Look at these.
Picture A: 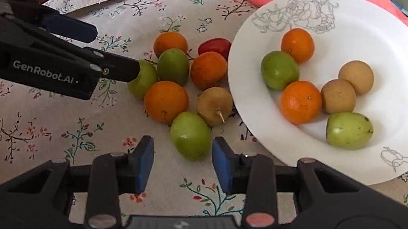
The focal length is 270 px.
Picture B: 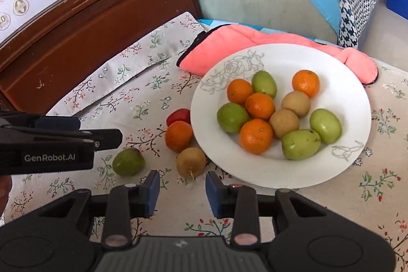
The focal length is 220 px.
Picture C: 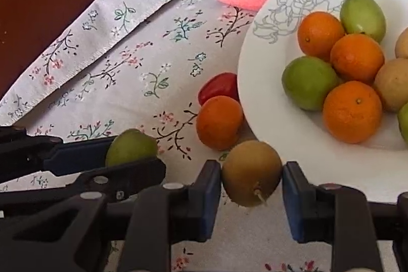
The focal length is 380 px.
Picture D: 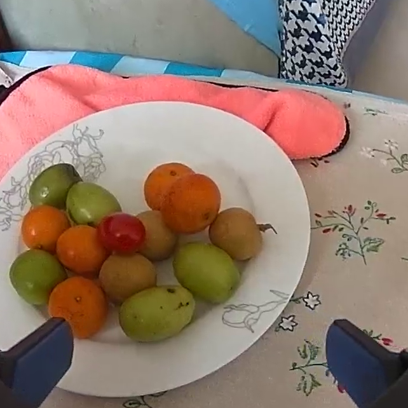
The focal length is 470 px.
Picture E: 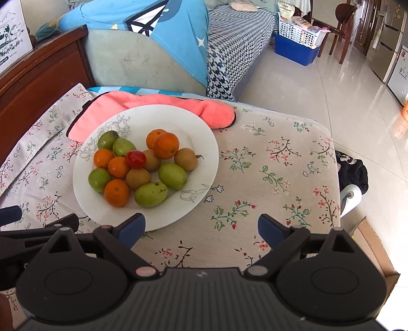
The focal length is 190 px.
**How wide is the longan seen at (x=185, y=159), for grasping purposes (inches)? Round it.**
1

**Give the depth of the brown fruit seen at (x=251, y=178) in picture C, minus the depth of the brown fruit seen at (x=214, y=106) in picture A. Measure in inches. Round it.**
-2

